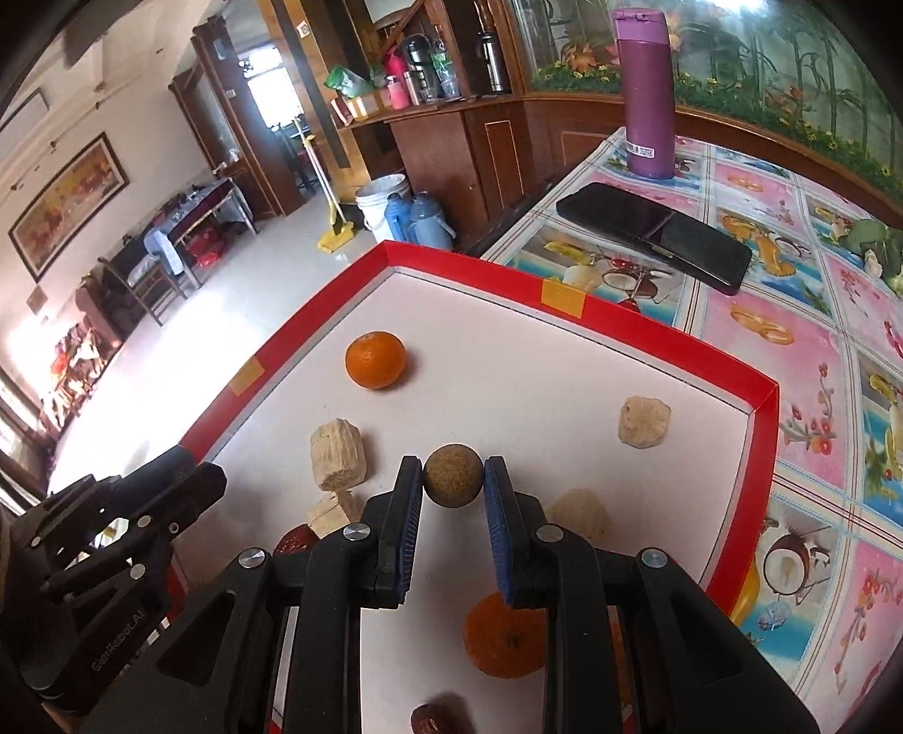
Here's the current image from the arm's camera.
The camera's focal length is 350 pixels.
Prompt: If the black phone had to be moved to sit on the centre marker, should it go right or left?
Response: Left

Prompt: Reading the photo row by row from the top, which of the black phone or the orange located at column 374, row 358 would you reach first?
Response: The black phone

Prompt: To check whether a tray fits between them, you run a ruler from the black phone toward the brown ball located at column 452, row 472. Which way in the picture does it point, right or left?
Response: Left

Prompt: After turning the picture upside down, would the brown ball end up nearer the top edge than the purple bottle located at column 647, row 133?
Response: Yes

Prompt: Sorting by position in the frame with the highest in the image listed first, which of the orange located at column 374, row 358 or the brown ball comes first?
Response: The orange

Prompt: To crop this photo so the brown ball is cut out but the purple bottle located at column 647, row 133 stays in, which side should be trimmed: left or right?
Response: Left

